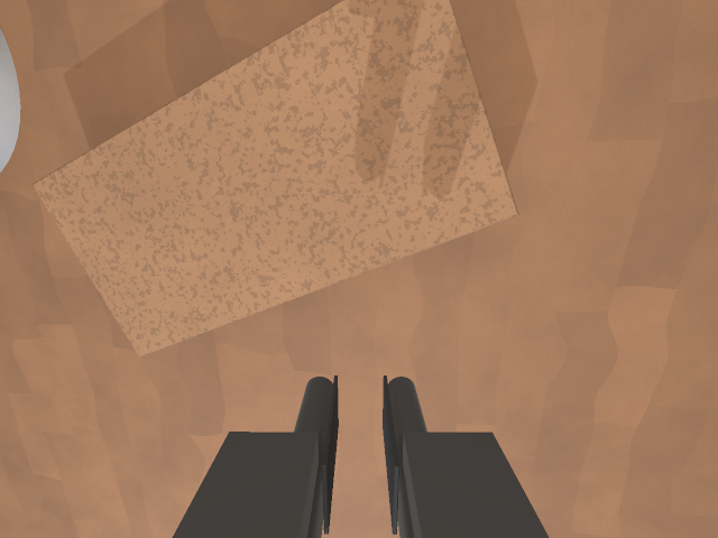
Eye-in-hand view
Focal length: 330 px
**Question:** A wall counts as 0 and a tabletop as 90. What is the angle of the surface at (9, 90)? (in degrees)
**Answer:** 6°

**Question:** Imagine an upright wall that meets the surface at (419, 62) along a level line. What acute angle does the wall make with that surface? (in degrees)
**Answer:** 90°

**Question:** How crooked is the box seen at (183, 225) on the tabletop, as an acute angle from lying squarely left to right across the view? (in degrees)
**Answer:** 23°

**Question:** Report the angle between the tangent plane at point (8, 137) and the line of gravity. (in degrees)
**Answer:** 6°

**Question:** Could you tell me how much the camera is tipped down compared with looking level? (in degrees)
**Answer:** 72°

